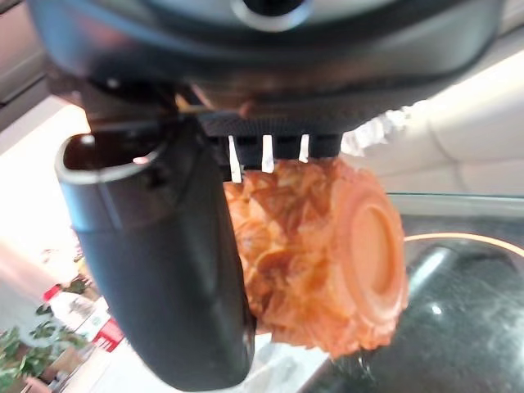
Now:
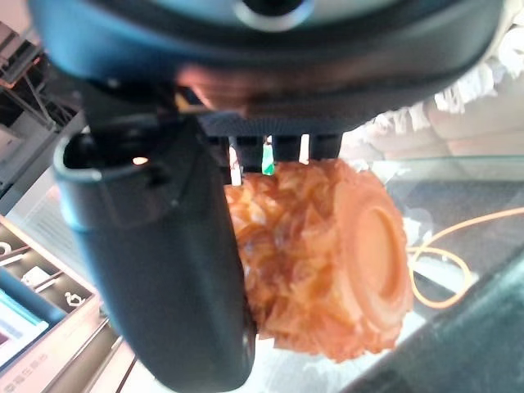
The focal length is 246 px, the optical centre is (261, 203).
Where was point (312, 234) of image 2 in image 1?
moved
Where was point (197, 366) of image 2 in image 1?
on the gripper
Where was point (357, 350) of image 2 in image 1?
moved
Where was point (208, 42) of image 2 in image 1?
on the gripper
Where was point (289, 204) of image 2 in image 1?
moved
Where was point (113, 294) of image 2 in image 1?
on the gripper
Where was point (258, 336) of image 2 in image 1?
on the gripper
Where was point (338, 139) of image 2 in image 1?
on the gripper
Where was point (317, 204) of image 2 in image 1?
moved
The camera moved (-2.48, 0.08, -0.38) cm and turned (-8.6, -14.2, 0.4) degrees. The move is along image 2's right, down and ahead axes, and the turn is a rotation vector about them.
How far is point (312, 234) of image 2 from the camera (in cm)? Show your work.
Match in image 1: it moved, so can't triangulate
Depth ≈ 7.7 cm
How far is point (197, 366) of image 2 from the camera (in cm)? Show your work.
Match in image 1: it moves with the camera, so can't triangulate
Depth ≈ 7.0 cm
